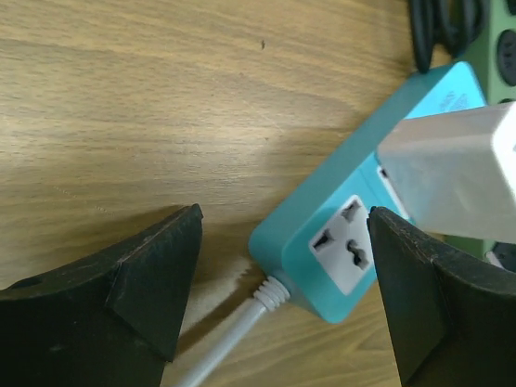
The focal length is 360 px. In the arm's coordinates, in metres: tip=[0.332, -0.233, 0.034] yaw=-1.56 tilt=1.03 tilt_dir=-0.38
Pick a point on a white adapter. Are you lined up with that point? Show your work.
White adapter: pixel (469, 174)
Going straight down, the gripper lands at: (258, 210)
Gap right in the picture: about 0.052 m
Gap up in the picture: about 0.015 m
Picture right, in the arm's axes = (cos(yaw), sin(yaw)) = (cos(-1.56), sin(-1.56)) = (0.011, -1.000)
Picture up, in the arm's axes = (-sin(yaw), cos(yaw)) = (1.000, 0.011)
Move = gap right * picture right + gap up * picture up = 0.052 * (0.011, -1.000) + 0.015 * (1.000, 0.011) = (0.016, -0.052) m
Goal = tip + move = (0.332, -0.233) + (0.016, -0.052) = (0.348, -0.285) m
Distance to move = sqrt(0.016^2 + (-0.052)^2) = 0.054 m
Lined up (within 0.02 m)? 0.054 >= 0.02, so no
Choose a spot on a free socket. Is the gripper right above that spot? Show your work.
Free socket: pixel (341, 245)
Going straight down, the gripper lands at: (258, 210)
Gap right in the picture: about 0.026 m
Gap up in the picture: about -0.015 m
Picture right, in the arm's axes = (cos(yaw), sin(yaw)) = (cos(-1.56), sin(-1.56)) = (0.011, -1.000)
Picture up, in the arm's axes = (-sin(yaw), cos(yaw)) = (1.000, 0.011)
Move = gap right * picture right + gap up * picture up = 0.026 * (0.011, -1.000) + (-0.015) * (1.000, 0.011) = (-0.015, -0.026) m
Goal = tip + move = (0.332, -0.233) + (-0.015, -0.026) = (0.317, -0.259) m
Distance to move = sqrt((-0.015)^2 + (-0.026)^2) = 0.030 m
Lined up (within 0.02 m)? 0.030 >= 0.02, so no
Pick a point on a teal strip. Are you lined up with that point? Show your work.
Teal strip: pixel (345, 186)
Going straight down, the gripper lands at: (258, 210)
Gap right in the picture: about 0.027 m
Gap up in the picture: about 0.011 m
Picture right, in the arm's axes = (cos(yaw), sin(yaw)) = (cos(-1.56), sin(-1.56)) = (0.011, -1.000)
Picture up, in the arm's axes = (-sin(yaw), cos(yaw)) = (1.000, 0.011)
Move = gap right * picture right + gap up * picture up = 0.027 * (0.011, -1.000) + 0.011 * (1.000, 0.011) = (0.011, -0.027) m
Goal = tip + move = (0.332, -0.233) + (0.011, -0.027) = (0.343, -0.260) m
Distance to move = sqrt(0.011^2 + (-0.027)^2) = 0.029 m
Lined up (within 0.02 m)? 0.029 >= 0.02, so no
